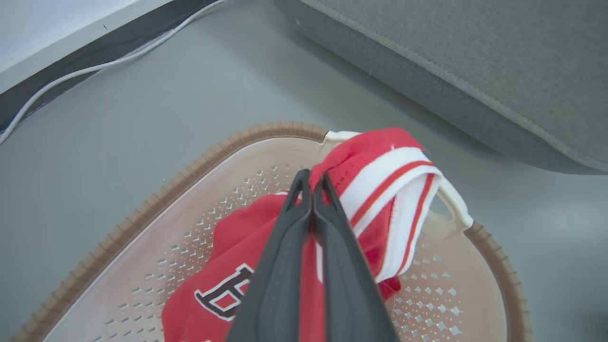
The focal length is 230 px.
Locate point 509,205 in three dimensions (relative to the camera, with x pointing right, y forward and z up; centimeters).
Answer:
(28.6, 31.1, -5.7)

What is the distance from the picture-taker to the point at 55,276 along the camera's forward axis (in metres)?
0.214

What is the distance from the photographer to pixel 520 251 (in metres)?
0.283

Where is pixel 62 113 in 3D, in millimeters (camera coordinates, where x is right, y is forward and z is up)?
(-330, 300, 71)

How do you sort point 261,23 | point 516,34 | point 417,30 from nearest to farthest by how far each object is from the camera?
1. point 516,34
2. point 417,30
3. point 261,23

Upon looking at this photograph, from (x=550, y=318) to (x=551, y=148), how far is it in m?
0.203

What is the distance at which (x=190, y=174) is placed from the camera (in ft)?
0.486

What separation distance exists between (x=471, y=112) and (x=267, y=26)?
38.1 cm

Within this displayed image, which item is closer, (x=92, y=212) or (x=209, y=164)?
(x=209, y=164)

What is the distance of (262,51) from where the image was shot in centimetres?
40.6

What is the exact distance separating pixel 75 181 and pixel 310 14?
1.182 feet

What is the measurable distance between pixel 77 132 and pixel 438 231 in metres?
0.427

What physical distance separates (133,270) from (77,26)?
36.8 centimetres

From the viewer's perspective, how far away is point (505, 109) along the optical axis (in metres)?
0.231

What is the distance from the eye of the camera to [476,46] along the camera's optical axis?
0.214 metres

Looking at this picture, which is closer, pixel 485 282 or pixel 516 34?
pixel 485 282

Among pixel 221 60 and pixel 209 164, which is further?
pixel 221 60

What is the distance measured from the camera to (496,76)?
21.7 centimetres

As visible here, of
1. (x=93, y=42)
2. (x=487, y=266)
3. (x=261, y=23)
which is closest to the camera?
(x=487, y=266)

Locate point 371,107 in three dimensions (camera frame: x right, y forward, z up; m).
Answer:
(0.109, 0.371, 0.092)

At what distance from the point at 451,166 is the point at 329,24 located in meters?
0.260

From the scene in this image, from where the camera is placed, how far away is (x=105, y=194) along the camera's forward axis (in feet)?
0.847

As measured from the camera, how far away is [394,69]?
0.289m
